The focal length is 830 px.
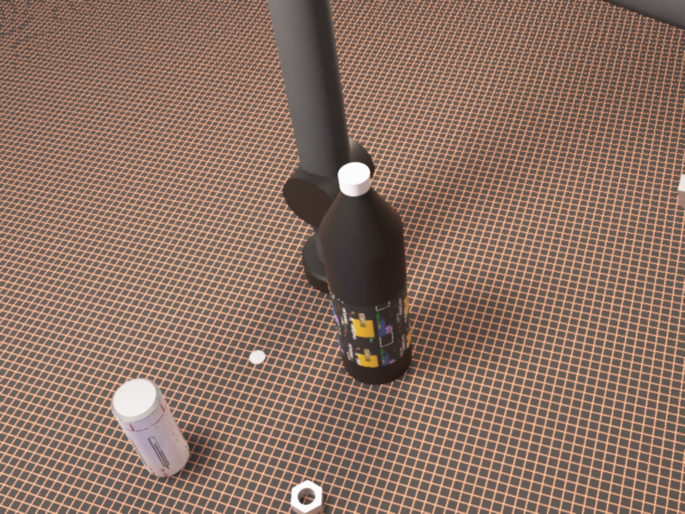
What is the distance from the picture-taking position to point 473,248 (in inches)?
44.57

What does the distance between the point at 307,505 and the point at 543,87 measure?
0.789 metres

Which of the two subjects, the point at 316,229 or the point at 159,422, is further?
the point at 316,229

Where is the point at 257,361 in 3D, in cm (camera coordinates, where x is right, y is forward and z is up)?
(-10.7, 104.3, -13.2)

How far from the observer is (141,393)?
871 mm

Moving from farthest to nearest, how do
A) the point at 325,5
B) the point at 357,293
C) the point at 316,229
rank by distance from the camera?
1. the point at 316,229
2. the point at 357,293
3. the point at 325,5

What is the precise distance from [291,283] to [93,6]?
2.820ft

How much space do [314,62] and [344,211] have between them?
0.523 feet

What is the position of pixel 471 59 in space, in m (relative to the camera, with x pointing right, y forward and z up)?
(0.219, 1.408, 0.336)

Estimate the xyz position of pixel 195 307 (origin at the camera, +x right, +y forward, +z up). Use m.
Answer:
(-0.197, 1.113, -0.069)

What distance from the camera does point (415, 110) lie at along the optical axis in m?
1.336

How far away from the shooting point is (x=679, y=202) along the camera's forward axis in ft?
2.435

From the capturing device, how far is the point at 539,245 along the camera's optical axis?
1123mm

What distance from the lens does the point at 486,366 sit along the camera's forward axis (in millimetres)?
1006

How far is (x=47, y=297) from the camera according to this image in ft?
3.782

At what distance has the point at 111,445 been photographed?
98.8 centimetres

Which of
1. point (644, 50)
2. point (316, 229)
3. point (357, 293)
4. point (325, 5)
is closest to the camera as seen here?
point (325, 5)

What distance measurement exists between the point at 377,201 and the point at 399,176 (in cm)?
42.6

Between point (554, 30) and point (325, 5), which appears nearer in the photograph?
point (325, 5)

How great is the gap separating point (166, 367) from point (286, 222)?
0.279 m

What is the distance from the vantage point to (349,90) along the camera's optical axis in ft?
4.550

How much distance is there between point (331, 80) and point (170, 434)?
1.380 feet
